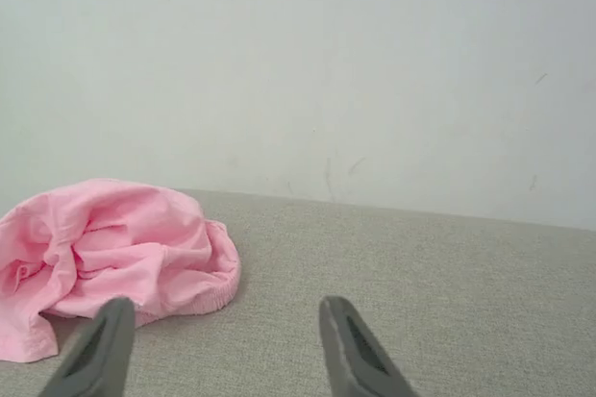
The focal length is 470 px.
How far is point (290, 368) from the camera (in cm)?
29.2
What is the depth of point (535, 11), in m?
0.504
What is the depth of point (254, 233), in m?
0.448
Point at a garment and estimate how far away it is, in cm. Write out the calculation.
Location: (83, 264)
Edge pixels: (41, 193), (75, 316)
Apparent size = √((75 - 41)² + (316 - 193)²) = 128 px
Real size ≈ 8.4 cm
Distance from the camera = focal length · real size / apparent size = 470 · 8.4 / 128 = 30.8 cm
